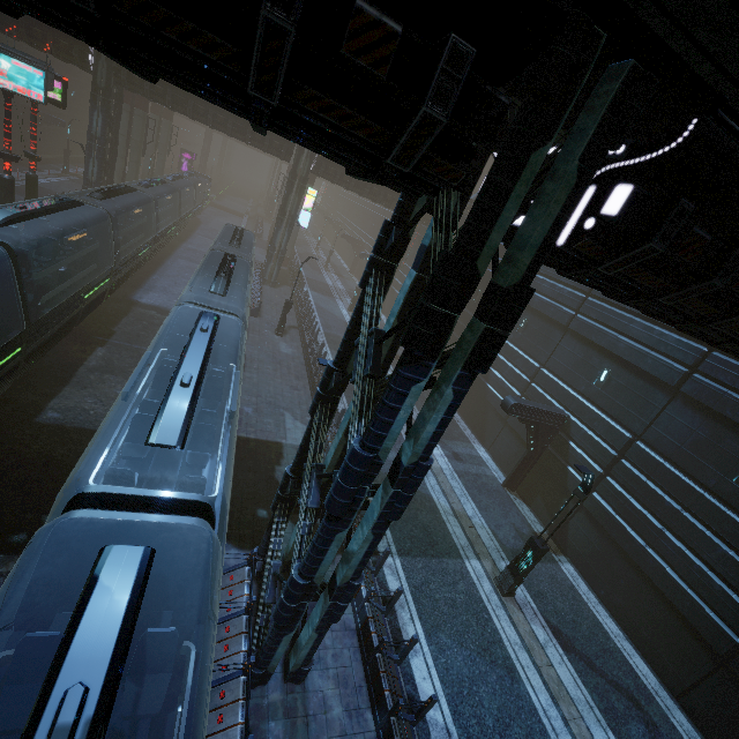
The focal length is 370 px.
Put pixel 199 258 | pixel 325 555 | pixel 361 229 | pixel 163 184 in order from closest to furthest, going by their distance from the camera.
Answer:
pixel 325 555
pixel 163 184
pixel 199 258
pixel 361 229

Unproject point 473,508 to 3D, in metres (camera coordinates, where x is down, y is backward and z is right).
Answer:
(6.27, -16.66, 4.71)

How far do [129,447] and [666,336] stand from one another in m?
18.2

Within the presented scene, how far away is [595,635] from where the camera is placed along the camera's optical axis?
512 inches

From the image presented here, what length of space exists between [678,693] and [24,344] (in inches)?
963

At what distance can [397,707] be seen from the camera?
7.72 m

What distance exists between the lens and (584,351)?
17.8 metres

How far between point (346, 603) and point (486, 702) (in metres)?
5.94

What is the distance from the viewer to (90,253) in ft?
60.3

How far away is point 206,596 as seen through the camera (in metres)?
6.36

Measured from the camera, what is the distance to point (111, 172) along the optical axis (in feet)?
94.7

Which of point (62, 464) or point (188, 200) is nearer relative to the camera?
point (62, 464)

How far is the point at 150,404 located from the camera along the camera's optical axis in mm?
8258

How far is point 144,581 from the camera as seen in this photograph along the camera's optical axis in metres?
4.37

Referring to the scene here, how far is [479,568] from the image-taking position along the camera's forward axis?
44.8ft

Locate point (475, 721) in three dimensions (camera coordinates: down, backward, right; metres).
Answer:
(8.71, -9.16, 2.62)

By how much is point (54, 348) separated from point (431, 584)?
18.7 meters

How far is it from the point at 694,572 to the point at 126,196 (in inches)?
1358

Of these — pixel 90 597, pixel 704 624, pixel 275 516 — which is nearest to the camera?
pixel 90 597

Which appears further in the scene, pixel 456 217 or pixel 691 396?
pixel 691 396

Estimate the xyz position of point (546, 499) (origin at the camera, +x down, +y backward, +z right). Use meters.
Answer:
(6.26, -17.81, 8.54)

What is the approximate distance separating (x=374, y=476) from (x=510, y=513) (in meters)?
14.4

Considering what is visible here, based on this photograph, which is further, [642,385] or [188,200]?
[188,200]
